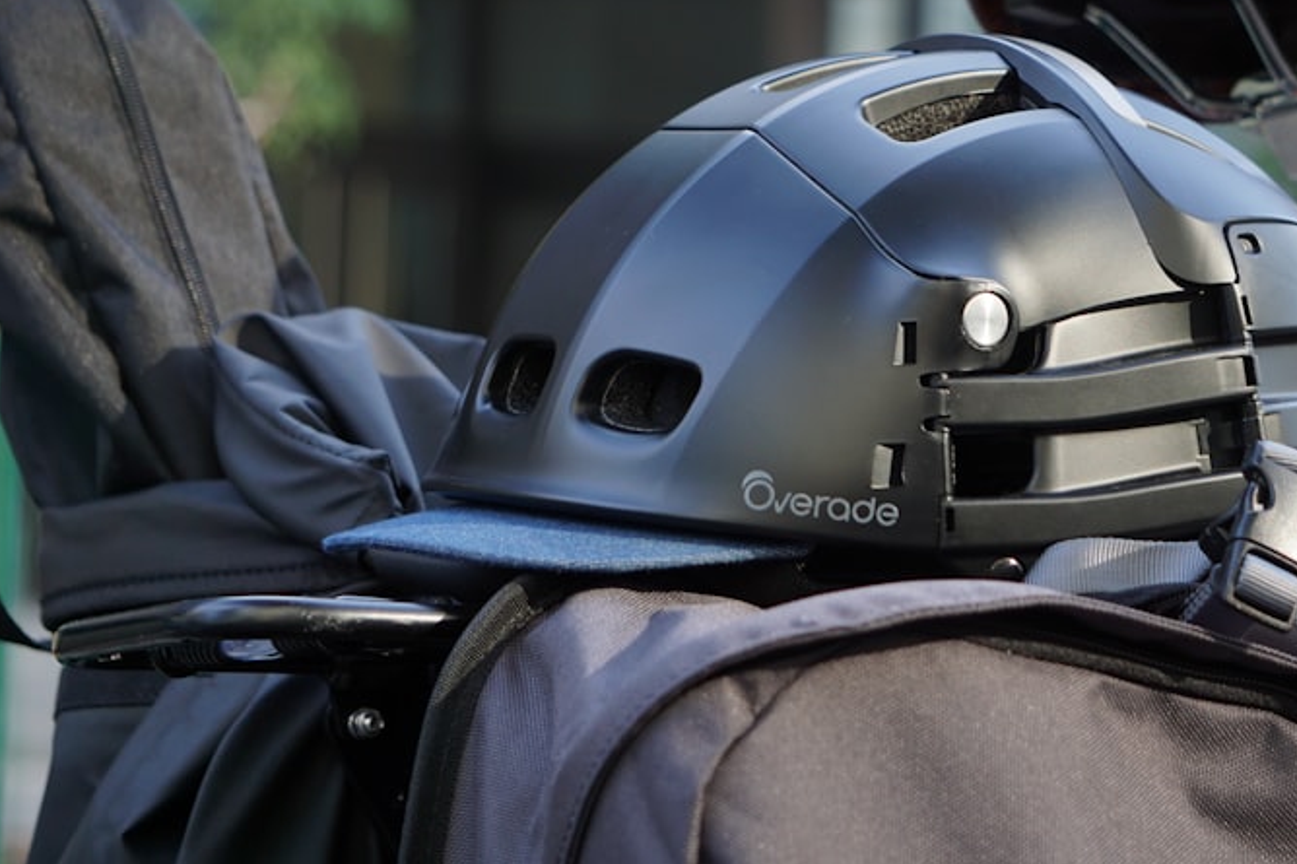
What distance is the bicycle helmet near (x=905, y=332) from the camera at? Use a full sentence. Seen from the camera, the bicycle helmet near (x=905, y=332) lies at a depth of 104.3 centimeters.
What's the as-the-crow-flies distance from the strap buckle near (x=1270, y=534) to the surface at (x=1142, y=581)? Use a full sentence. From the strap buckle near (x=1270, y=534) to the surface at (x=1142, y=581) it is 4.2 centimeters.
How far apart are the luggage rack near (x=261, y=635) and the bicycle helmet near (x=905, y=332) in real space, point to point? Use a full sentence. The straight-line distance between the luggage rack near (x=261, y=635) and the bicycle helmet near (x=905, y=332) is 19.9 centimeters.
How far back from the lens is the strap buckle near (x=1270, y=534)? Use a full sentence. Measured from the camera, the strap buckle near (x=1270, y=534) is 101.8 centimeters away.
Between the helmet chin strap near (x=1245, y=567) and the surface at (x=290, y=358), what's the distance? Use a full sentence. A string stretched from the helmet chin strap near (x=1245, y=567) to the surface at (x=290, y=358) would measure 39.1 centimeters.
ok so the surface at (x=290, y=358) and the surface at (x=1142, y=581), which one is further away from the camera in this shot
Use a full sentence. Of the surface at (x=290, y=358) and the surface at (x=1142, y=581), the more remote from the camera is the surface at (x=290, y=358).
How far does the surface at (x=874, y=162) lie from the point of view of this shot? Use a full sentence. The camera sees the surface at (x=874, y=162) at a depth of 107.6 centimeters.
